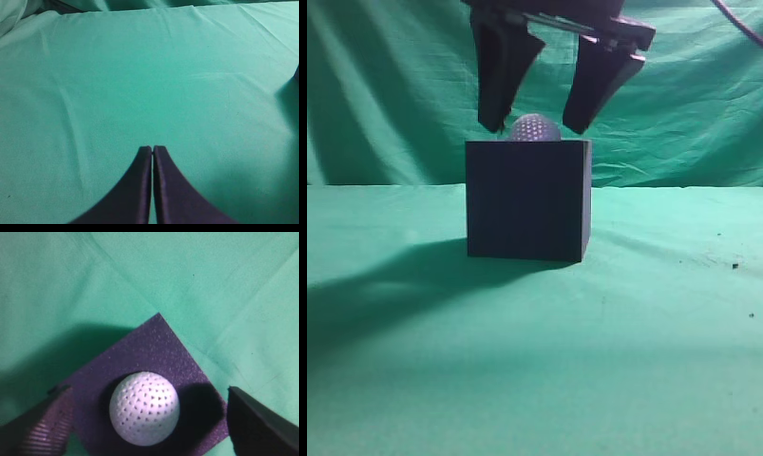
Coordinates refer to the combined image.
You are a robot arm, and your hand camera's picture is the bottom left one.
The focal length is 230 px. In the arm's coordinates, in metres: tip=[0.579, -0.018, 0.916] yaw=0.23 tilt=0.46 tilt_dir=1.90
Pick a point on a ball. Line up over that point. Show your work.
Ball: at (145, 408)
Spot straight below the gripper: (148, 382)
Gap right in the picture: about -0.001 m
Gap up in the picture: about -0.013 m
Picture right, in the arm's axes = (cos(yaw), sin(yaw)) = (cos(0.23), sin(0.23)) = (0.974, 0.228)
Picture up, in the arm's axes = (-sin(yaw), cos(yaw)) = (-0.228, 0.974)
Move = gap right * picture right + gap up * picture up = -0.001 * (0.974, 0.228) + (-0.013) * (-0.228, 0.974) = (0.002, -0.013) m
New position = tip + move = (0.579, -0.018) + (0.002, -0.013) = (0.581, -0.031) m
Length of the move = sqrt(0.002^2 + (-0.013)^2) = 0.013 m
Lined up already (within 0.02 m)? 0.013 < 0.02, so yes
